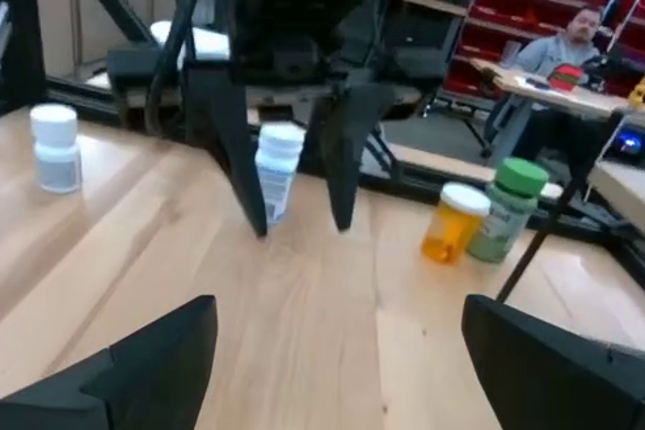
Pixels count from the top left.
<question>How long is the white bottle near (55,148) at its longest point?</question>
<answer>Around 2.9 inches long.</answer>
